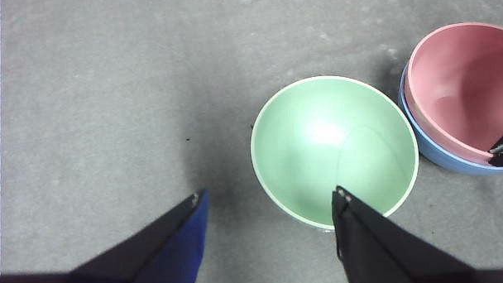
| the red bowl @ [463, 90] offset from gripper (L/R) | right by 0.22 m |
| gripper advance to level with the red bowl | 0.30 m |
